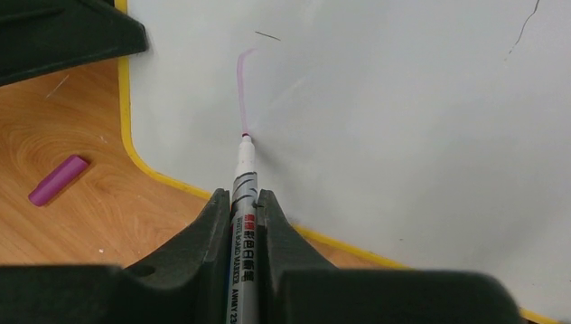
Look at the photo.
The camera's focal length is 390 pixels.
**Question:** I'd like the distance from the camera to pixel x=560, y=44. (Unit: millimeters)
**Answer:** Roughly 135 mm.

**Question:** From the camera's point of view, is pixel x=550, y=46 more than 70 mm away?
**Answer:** Yes.

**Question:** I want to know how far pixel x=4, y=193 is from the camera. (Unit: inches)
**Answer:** Roughly 9.9 in.

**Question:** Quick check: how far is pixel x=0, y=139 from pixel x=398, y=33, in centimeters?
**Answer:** Roughly 27.0 cm.

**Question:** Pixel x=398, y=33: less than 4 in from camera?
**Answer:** No.

